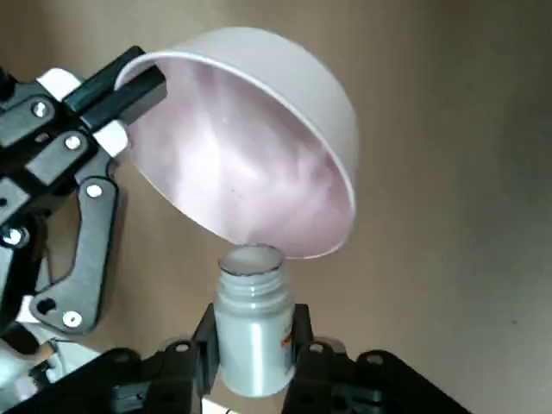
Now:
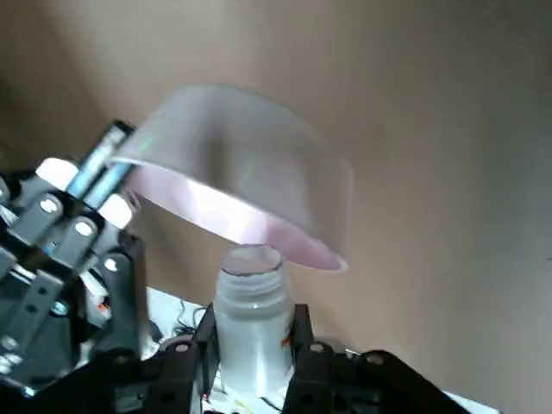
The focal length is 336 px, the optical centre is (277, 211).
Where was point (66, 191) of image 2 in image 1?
[63, 102]
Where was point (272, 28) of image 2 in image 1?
hidden
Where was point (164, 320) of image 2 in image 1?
hidden
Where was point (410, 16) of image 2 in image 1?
[391, 81]
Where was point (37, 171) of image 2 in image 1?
[39, 78]
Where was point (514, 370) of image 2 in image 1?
out of view
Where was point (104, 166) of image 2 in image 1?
[108, 89]
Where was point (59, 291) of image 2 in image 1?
[22, 207]
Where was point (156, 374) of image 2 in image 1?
on the gripper
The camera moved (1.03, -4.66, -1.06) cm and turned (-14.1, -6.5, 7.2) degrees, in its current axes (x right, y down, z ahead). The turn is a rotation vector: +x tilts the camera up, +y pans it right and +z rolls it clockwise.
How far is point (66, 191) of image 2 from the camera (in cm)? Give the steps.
Match in image 1: (63, 102)
Lens distortion: small
Corrected for the turn = (63, 102) rotated by (14.1, 6.5, -7.2) degrees = (77, 40)
Shift in y = 40 - 191 = -151 px
Pixels from centre = 40 - 211 = -171 px
Depth = (focal length · move down - pixels from centre · move ahead) / shift = (336 · (-4.66) - (-171) · (-1.06)) / (-151) = (-1565.76 - 181.26) / (-151) = -1747.02 / (-151) = 11.6 cm
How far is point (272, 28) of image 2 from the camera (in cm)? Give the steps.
Match in image 1: hidden, so can't triangulate
Depth ≈ 32.0 cm
